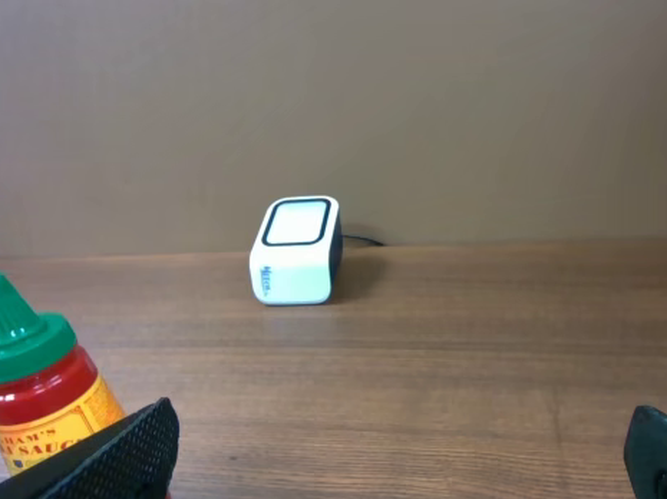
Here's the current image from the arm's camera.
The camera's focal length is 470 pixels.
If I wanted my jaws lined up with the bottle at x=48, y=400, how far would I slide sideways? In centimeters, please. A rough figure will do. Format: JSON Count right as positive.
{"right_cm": -16}
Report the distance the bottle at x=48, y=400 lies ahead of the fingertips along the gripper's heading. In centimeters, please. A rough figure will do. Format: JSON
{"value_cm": 9}
